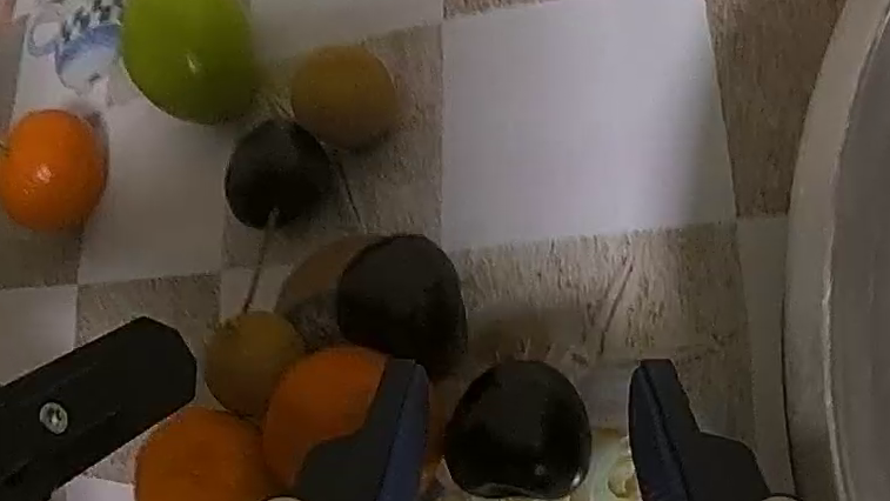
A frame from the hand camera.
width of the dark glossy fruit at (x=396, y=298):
0.028m
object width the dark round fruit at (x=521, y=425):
0.027m
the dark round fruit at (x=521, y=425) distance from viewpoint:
0.127m
